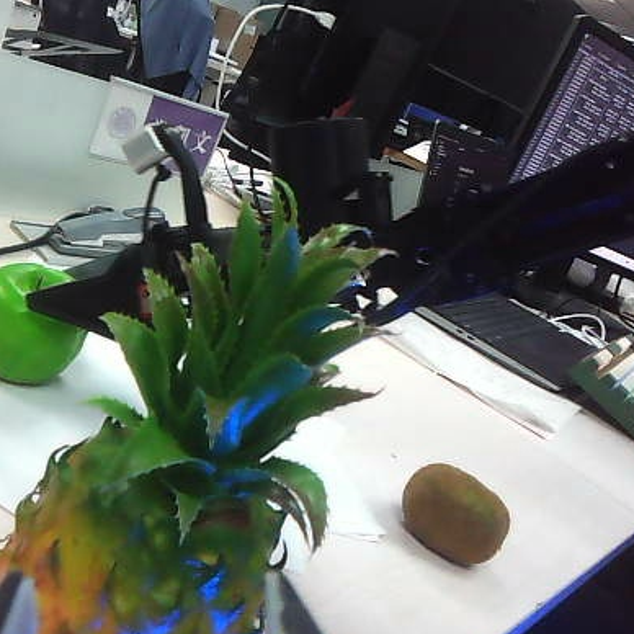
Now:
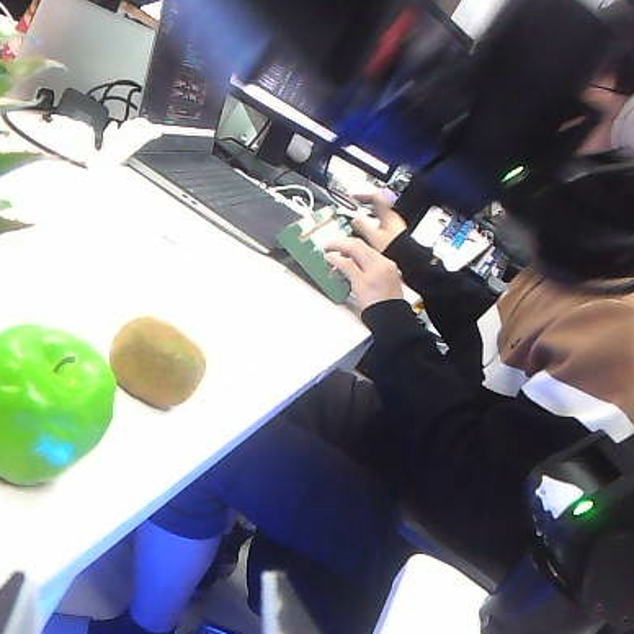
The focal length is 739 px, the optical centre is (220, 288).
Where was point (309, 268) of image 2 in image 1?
[611, 408]
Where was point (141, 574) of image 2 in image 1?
out of view
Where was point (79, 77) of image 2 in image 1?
hidden
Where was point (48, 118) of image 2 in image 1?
hidden
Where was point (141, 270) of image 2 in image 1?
[424, 412]
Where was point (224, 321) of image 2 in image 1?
[519, 467]
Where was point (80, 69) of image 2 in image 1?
hidden
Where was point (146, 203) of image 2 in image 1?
[421, 341]
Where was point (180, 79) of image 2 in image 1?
hidden
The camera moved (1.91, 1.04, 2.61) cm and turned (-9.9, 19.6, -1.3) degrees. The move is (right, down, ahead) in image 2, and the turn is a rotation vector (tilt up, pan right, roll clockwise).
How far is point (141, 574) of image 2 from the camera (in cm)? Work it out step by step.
Same point in image 1: out of view, so can't triangulate
Estimated depth ≈ 111.2 cm
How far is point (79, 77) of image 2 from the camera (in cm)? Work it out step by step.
Same point in image 1: hidden, so can't triangulate
Estimated depth ≈ 114.5 cm
